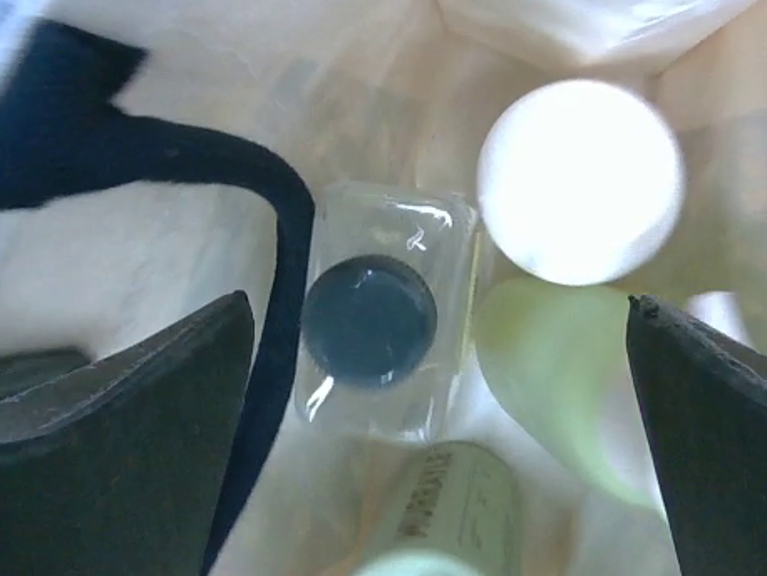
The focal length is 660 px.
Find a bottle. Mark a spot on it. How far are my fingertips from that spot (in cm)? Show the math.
Where the fingertips would meet: pixel (437, 317), depth: about 14.9 cm
Bottle: pixel (391, 267), depth: about 17.2 cm
Ahead = object depth - fingertip depth = 17.2 - 14.9 = 2.3 cm
Right of the fingertips: about -1.2 cm
Down from the fingertips: about -1.1 cm
Distance = sqrt(ahead^2 + right^2 + down^2) = sqrt(2.3^2 + (-1.2)^2 + (-1.1)^2) = 2.8 cm
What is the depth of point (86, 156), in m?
0.12
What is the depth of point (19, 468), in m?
0.07
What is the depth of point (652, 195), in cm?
18.5
